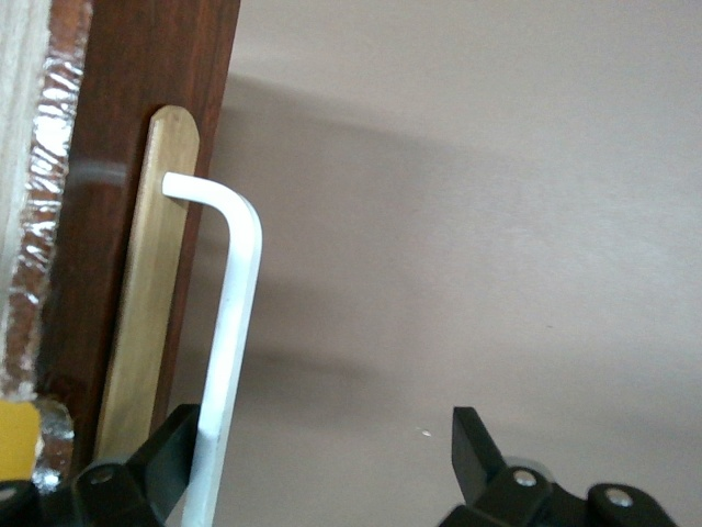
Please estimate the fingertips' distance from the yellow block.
about 0.131 m

